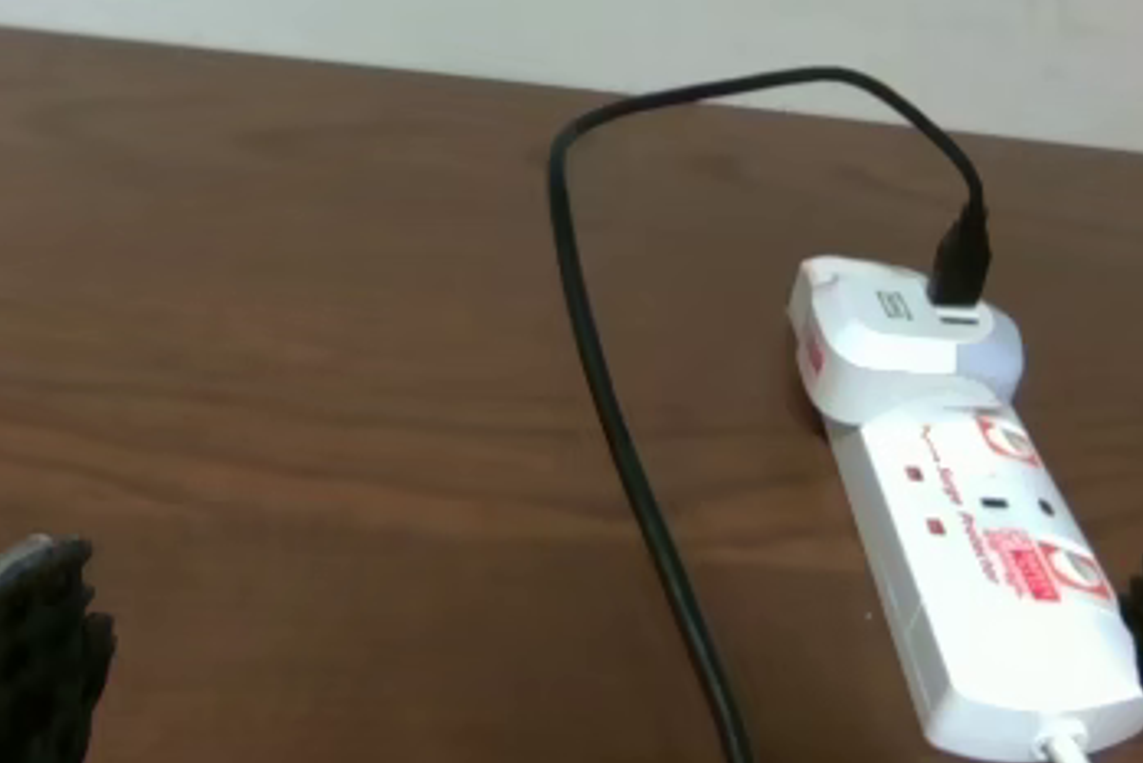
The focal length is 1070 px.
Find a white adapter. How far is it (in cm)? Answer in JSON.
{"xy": [1000, 597], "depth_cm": 29.6}
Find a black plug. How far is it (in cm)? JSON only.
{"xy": [971, 273], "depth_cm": 37.5}
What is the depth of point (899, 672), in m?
0.293
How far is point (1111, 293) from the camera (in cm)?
48.2
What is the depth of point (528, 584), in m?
0.304
